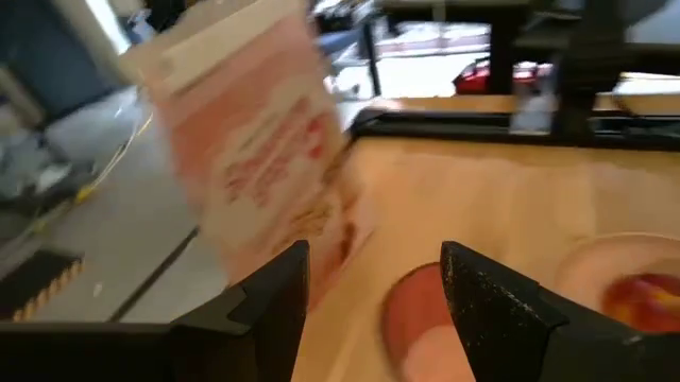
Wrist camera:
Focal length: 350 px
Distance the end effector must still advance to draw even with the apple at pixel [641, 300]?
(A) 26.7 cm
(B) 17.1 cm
(B)
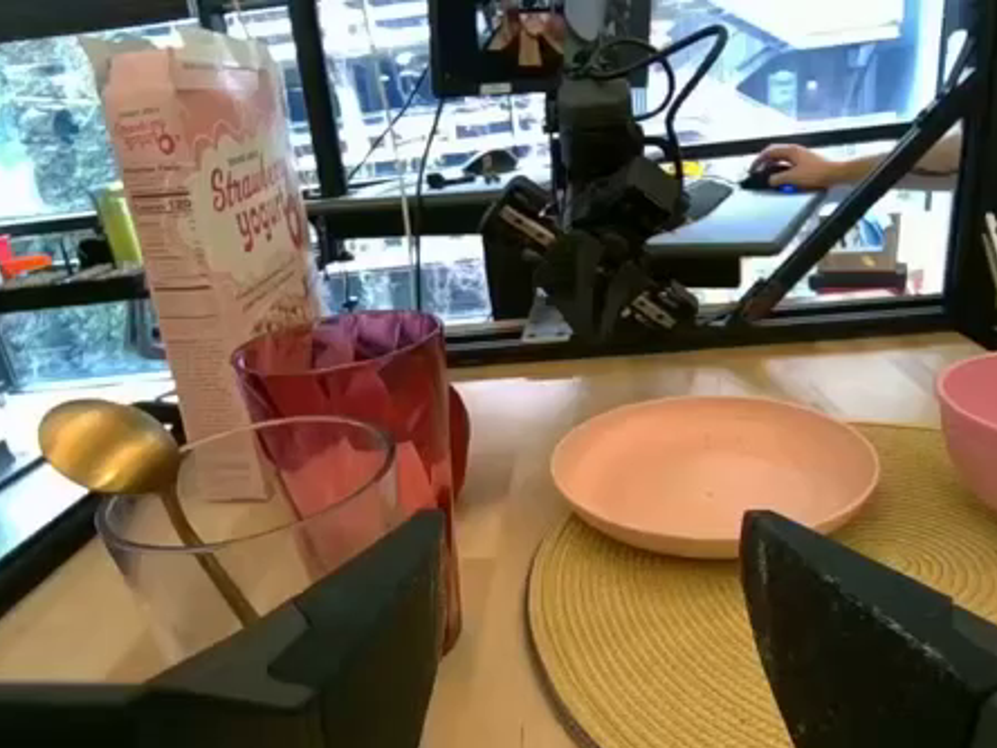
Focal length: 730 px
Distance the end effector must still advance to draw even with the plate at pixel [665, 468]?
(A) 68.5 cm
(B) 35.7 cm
(B)
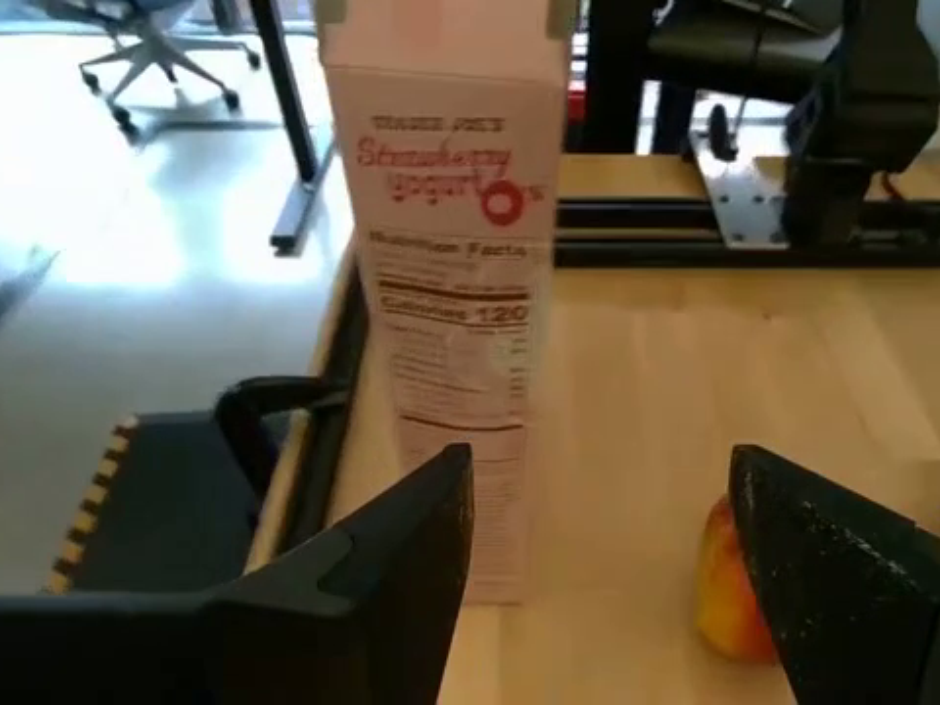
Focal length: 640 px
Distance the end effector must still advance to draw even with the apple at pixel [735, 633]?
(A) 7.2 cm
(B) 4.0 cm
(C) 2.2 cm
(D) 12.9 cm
(D)
